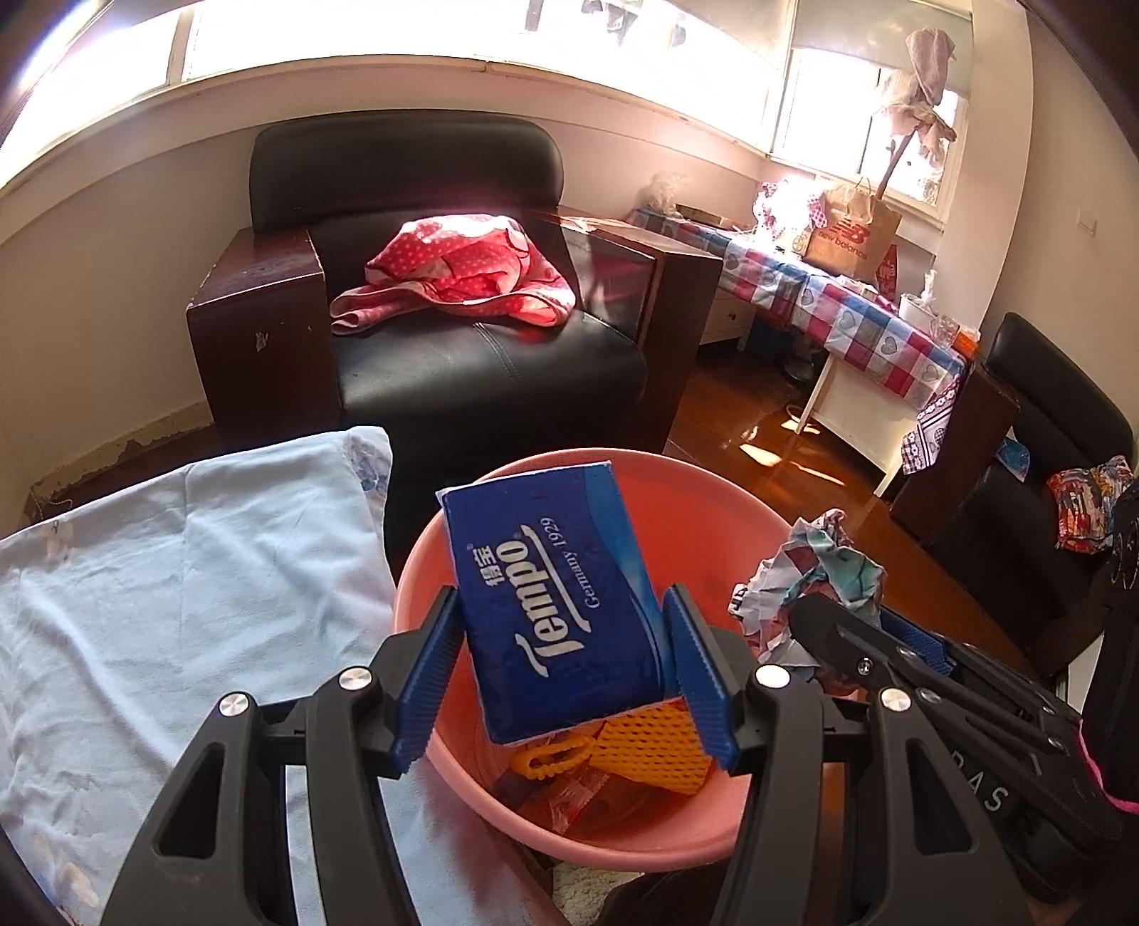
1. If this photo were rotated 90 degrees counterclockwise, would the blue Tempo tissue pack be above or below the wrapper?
below
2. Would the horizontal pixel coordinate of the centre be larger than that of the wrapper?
no
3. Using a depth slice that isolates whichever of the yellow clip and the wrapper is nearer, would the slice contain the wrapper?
yes
